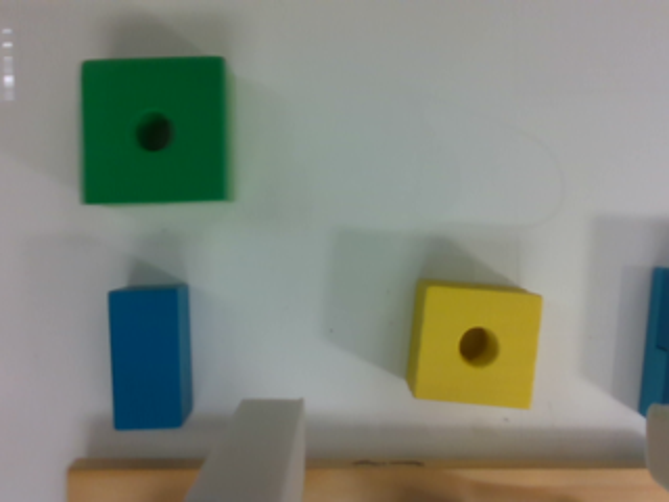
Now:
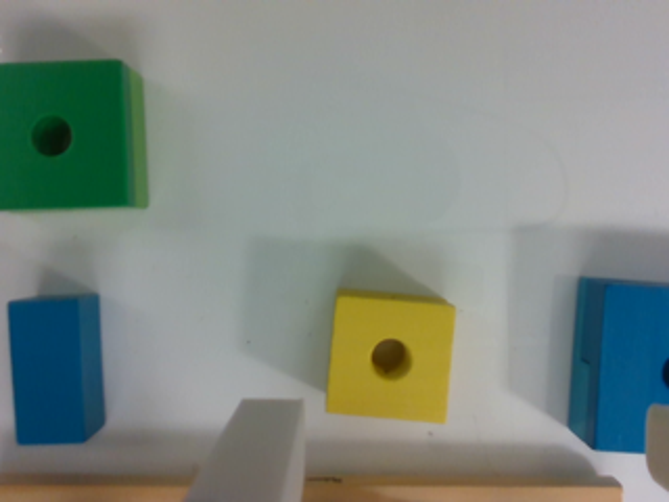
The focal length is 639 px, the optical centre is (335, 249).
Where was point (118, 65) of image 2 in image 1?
[219, 62]
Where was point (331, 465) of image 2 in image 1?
[411, 450]
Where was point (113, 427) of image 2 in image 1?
[202, 413]
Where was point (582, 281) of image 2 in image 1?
[657, 271]
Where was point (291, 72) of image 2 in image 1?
[374, 68]
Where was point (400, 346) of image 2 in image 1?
[483, 334]
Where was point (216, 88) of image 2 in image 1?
[301, 85]
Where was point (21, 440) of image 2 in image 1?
[119, 425]
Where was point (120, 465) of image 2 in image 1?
[207, 450]
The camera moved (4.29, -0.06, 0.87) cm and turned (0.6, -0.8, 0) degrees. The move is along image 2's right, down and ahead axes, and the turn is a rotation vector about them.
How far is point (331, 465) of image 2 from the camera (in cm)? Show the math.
Same point in image 1: (411, 450)
Lens distortion: small
With the camera's turn undone = (411, 450) rotated by (-0.6, 0.8, 0) degrees = (420, 458)
Shift in x = 420 − 331 = 89 px
Pixels from centre = 420 − 335 = 85 px
Depth = (focal length × move right − pixels from centre × move ahead) ÷ shift = (639 × 4.29 − 85 × 0.87) ÷ 89 = (2741.31 − 73.95) ÷ 89 = 2667.36 ÷ 89 = 30.0 cm
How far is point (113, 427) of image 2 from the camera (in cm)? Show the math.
Same point in image 1: (202, 413)
Lens distortion: small
With the camera's turn undone = (202, 413) rotated by (-0.6, 0.8, 0) degrees = (211, 420)
Shift in x = 211 − 113 = 98 px
Pixels from centre = 211 − 335 = -124 px
Depth = (focal length × move right − pixels from centre × move ahead) ÷ shift = (639 × 4.29 − (-124) × 0.87) ÷ 98 = (2741.31 − (-107.88)) ÷ 98 = 2849.19 ÷ 98 = 29.1 cm
